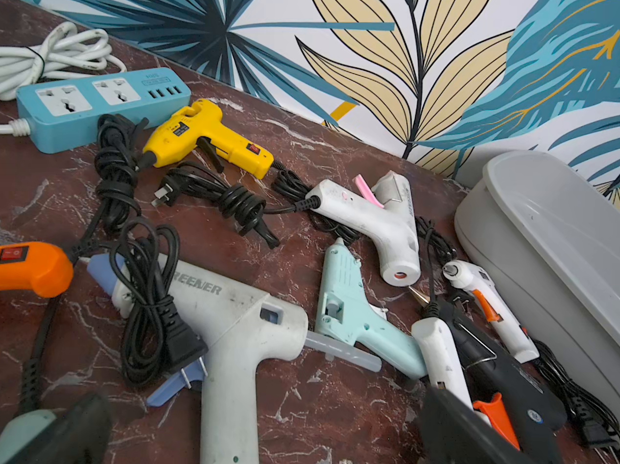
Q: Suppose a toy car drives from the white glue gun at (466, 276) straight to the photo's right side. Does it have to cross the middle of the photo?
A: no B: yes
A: A
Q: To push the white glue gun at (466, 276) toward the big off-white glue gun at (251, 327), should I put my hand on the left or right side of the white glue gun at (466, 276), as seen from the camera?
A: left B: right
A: B
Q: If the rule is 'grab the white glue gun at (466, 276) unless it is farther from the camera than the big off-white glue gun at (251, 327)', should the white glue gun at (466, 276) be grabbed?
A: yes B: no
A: B
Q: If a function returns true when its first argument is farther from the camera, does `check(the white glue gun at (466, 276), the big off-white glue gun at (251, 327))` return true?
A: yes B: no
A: A
